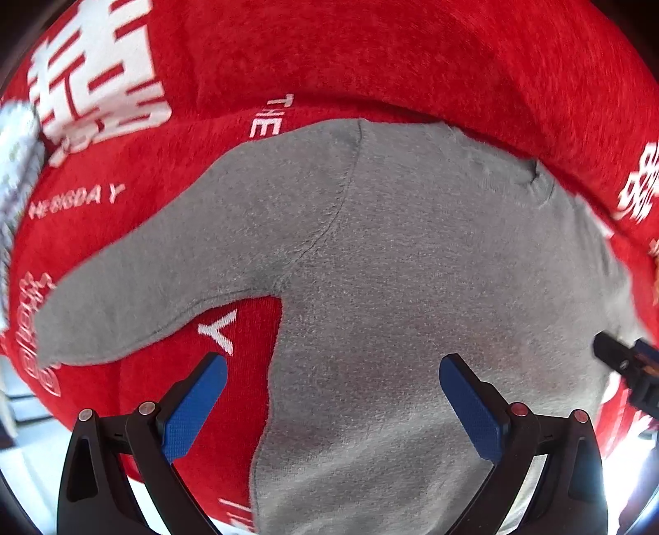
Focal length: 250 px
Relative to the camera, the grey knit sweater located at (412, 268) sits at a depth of 0.180 meters.
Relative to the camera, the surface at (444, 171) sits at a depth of 0.209 meters.
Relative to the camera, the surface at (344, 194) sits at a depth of 0.195 meters.
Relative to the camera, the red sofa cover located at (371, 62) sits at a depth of 0.170 meters.
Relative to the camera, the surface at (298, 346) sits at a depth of 0.154 meters.
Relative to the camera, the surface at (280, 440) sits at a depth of 0.141 meters.
